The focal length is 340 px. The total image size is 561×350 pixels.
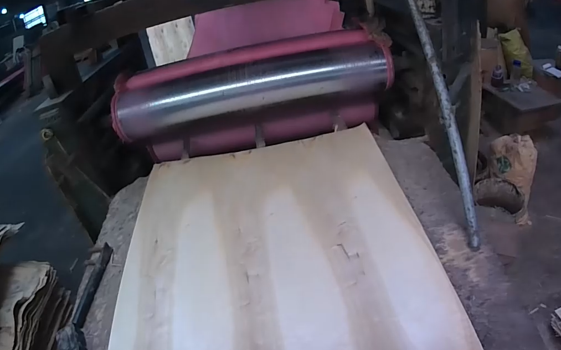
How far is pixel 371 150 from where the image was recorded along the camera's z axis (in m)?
1.19

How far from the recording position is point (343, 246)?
2.880 feet

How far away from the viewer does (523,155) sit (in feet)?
5.26

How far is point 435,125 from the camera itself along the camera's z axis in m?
1.22

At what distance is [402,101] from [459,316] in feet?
3.75

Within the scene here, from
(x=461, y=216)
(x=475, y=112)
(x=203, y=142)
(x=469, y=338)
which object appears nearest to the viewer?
(x=469, y=338)

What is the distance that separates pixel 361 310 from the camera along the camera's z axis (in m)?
0.71

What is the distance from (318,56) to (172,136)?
2.559ft

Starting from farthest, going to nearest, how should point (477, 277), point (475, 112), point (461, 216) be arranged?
point (475, 112), point (461, 216), point (477, 277)

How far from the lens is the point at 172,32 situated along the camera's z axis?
4.60 m

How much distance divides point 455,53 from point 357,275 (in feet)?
2.81

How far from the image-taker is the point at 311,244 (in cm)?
90.9

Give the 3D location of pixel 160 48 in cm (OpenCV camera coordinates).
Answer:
(-185.3, -189.5, 469.6)

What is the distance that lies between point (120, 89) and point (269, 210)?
819 millimetres

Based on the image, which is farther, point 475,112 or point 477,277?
point 475,112

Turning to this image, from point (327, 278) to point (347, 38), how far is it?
96.4cm

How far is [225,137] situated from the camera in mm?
1444

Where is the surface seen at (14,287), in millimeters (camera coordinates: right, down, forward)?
(-1173, 511, 1092)

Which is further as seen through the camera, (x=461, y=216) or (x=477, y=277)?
(x=461, y=216)

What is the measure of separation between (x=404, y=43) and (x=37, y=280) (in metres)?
1.96

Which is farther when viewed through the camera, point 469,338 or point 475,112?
point 475,112

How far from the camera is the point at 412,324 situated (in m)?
0.65

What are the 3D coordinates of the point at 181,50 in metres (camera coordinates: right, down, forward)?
(-1.539, -1.885, 4.795)
